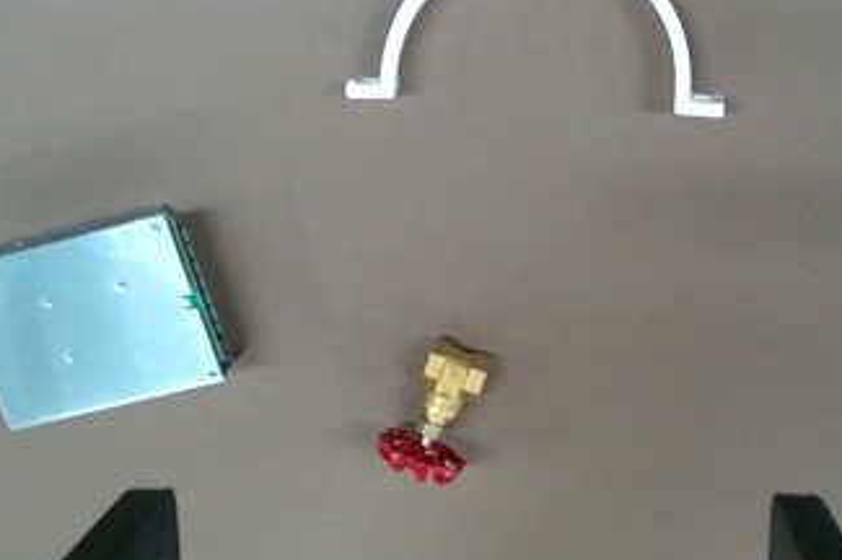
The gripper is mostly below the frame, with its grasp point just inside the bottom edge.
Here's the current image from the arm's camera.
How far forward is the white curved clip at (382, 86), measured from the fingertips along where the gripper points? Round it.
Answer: About 0.36 m.
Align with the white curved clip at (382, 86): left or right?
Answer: Left.
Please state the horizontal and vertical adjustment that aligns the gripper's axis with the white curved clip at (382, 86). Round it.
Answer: 0.07 m to the left, 0.07 m up.
